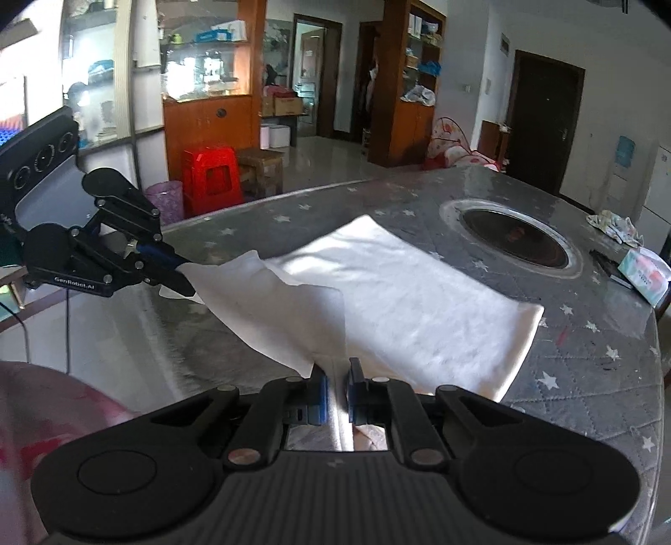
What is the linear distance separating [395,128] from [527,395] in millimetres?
3625

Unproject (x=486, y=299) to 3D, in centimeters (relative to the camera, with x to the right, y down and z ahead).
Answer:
(18.3, 1.1, 34.4)

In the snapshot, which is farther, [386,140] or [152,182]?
[386,140]

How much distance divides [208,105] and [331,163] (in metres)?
1.835

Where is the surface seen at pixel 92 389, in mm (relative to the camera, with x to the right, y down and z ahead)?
(-219, 90, 208)

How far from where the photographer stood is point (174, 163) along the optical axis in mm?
1765

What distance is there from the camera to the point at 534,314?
314mm

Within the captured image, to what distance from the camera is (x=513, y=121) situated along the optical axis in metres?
3.493

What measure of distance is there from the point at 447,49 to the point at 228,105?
2995 millimetres

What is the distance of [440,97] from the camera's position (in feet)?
10.829

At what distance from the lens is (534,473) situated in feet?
0.143

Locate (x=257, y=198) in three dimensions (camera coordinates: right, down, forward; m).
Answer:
(-0.552, -0.657, 2.122)

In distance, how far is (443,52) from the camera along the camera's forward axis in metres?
2.955

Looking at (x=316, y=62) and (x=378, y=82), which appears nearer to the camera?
(x=378, y=82)

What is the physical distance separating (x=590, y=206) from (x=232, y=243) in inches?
181.66

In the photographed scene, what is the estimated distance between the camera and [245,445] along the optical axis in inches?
2.31

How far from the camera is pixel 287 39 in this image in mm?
3461

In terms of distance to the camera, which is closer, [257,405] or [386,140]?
[257,405]

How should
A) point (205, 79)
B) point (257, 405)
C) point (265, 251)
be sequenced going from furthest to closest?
point (205, 79) > point (265, 251) > point (257, 405)

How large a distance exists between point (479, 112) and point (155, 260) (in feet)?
13.589

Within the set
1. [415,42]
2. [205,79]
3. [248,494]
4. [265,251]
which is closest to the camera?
[248,494]

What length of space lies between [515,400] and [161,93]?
215.0 centimetres

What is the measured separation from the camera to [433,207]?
593 millimetres
